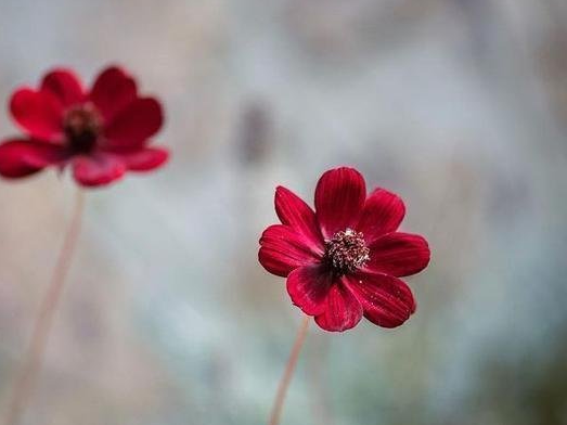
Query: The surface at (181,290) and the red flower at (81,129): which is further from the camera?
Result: surface at (181,290)
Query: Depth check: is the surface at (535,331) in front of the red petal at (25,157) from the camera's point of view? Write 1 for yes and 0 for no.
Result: 0
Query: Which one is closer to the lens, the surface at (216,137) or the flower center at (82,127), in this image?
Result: flower center at (82,127)
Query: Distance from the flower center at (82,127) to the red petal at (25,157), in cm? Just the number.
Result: 2
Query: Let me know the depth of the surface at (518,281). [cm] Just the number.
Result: 43
